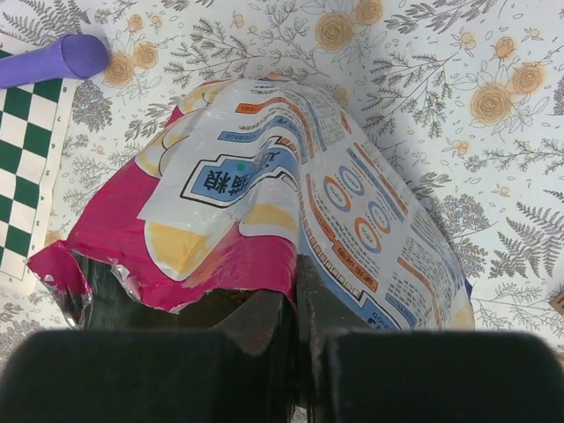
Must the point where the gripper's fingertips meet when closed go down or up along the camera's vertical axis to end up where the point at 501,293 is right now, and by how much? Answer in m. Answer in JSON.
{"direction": "down", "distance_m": 0.073}

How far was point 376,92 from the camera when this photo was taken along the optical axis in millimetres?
412

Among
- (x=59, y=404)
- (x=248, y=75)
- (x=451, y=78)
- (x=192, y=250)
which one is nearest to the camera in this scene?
(x=59, y=404)

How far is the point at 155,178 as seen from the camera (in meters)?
0.193

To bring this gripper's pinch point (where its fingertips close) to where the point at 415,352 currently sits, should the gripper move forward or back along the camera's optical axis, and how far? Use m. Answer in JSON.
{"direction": "back", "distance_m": 0.117}

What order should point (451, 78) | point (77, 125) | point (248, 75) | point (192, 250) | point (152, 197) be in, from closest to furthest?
point (192, 250) < point (152, 197) < point (451, 78) < point (248, 75) < point (77, 125)

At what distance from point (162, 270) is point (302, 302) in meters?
0.083

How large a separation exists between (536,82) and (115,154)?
0.489m

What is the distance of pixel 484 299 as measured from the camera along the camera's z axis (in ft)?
1.397

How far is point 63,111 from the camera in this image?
19.43 inches

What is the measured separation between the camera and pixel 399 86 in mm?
406

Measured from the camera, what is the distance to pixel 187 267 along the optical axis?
0.516 ft

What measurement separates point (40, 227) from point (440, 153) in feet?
1.724

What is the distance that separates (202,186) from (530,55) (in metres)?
0.378

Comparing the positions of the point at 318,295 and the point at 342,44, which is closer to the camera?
the point at 318,295

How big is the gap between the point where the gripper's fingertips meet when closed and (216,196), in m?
0.050

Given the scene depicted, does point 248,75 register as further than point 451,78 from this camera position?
Yes

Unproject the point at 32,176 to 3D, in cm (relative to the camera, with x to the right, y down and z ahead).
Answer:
(-33.3, -4.6, 52.0)

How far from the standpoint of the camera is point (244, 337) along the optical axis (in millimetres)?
73

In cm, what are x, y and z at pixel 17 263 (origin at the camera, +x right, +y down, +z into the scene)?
(-37.6, 7.4, 55.2)

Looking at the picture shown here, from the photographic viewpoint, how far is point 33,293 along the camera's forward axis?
0.557 m

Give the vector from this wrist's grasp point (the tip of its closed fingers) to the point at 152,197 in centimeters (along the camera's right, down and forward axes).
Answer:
(-6.6, -2.6, 3.3)

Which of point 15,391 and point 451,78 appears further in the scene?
point 451,78

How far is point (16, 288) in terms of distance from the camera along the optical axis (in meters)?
0.561

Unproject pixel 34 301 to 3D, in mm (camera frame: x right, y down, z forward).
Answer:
(-357, 131, 560)

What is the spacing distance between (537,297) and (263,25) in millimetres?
432

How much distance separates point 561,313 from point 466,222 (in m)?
0.135
